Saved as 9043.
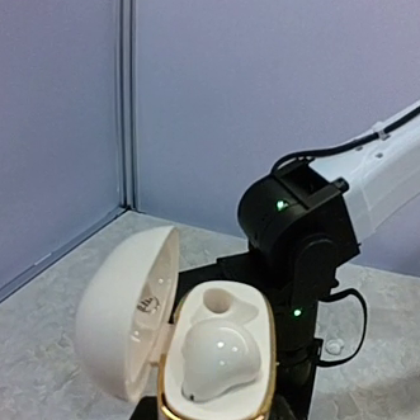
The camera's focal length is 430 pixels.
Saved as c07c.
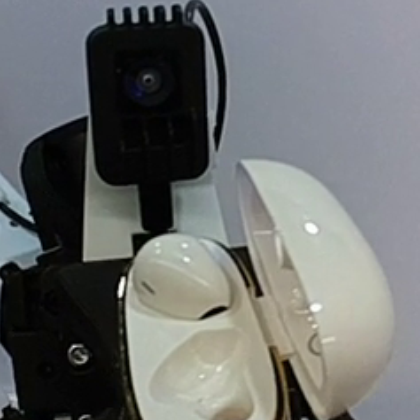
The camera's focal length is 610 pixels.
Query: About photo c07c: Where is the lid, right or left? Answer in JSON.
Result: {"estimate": "right"}
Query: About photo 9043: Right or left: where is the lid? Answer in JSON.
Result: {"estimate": "left"}
